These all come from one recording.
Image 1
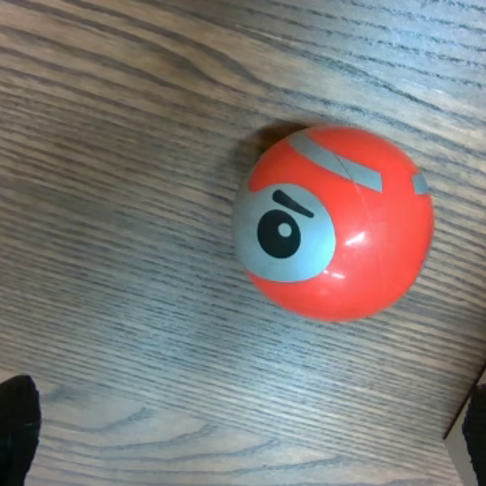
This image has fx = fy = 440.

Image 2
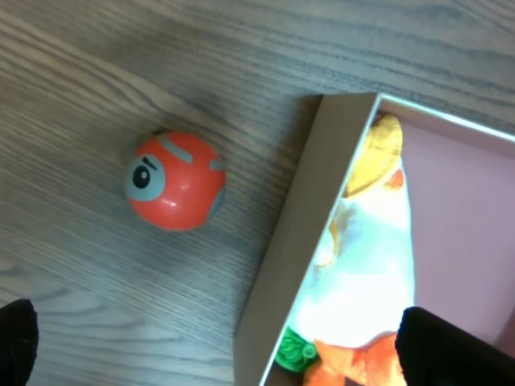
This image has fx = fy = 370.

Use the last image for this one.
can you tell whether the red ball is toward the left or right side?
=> Left.
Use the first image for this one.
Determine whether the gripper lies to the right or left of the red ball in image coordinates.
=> Left.
